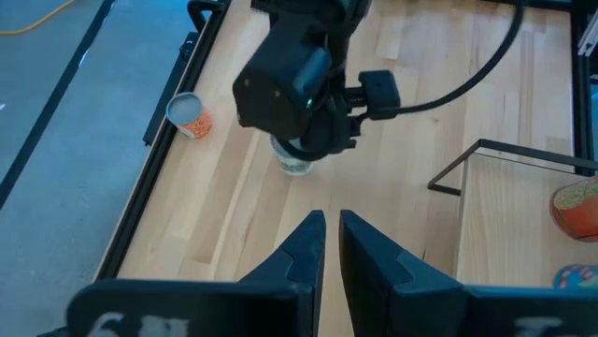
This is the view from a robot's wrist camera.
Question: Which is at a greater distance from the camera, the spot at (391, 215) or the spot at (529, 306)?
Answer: the spot at (391, 215)

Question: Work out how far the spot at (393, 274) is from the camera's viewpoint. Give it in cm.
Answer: 6.2cm

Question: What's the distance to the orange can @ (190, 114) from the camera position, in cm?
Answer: 53.0cm

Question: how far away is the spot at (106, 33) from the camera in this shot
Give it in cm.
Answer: 176.0cm

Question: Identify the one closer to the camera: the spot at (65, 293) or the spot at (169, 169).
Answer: the spot at (169, 169)

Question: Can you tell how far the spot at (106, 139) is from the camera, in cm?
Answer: 151.7cm

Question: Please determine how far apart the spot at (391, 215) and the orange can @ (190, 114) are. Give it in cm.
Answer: 38.8cm

